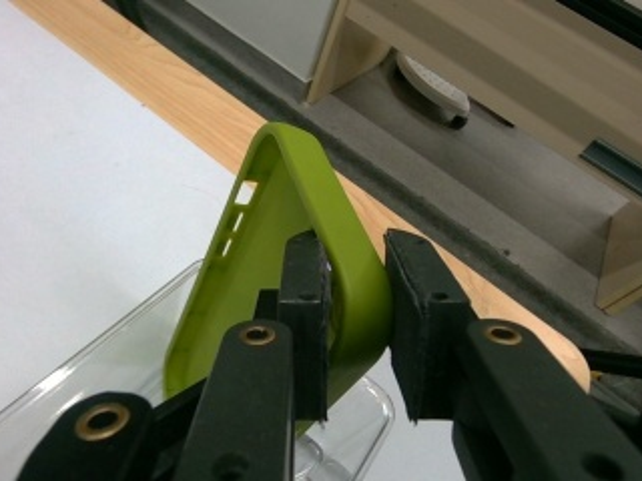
Estimate the distance between the camera and the spot at pixel (522, 237).
Answer:
1.45 m
Give me the depth of the spot at pixel (291, 39).
Answer:
1.42 m
nearer the camera? the spot at pixel (438, 457) or the spot at pixel (486, 381)
Answer:
the spot at pixel (486, 381)
